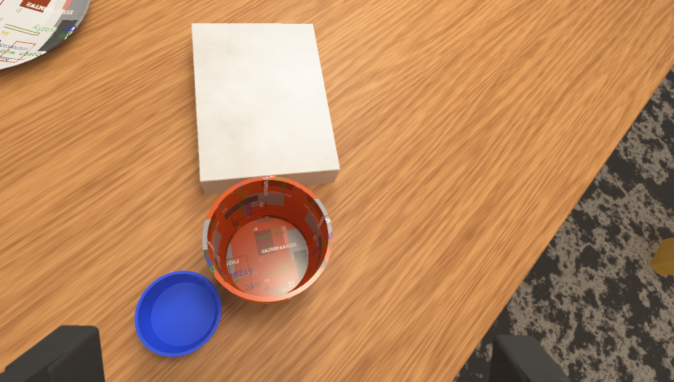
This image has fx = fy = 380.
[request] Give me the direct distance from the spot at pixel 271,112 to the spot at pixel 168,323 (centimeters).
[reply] 23.6 cm
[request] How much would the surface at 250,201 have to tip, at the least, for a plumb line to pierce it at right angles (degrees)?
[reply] 86°
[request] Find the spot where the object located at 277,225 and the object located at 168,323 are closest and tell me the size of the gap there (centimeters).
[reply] 0.9 cm
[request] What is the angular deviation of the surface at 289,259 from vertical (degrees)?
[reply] 90°
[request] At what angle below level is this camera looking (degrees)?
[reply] 67°
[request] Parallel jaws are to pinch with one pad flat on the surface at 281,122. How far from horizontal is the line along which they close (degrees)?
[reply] 90°
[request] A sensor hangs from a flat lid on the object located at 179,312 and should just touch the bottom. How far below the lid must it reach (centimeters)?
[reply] 2.1 cm
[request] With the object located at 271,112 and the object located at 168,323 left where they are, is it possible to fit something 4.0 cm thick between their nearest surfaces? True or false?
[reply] true
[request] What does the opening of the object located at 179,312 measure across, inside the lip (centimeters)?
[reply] 6.9 cm
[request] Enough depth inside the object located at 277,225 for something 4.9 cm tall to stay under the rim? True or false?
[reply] true
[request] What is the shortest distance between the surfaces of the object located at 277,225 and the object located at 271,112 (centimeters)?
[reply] 2.5 cm
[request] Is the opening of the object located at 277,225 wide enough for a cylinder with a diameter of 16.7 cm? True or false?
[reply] false
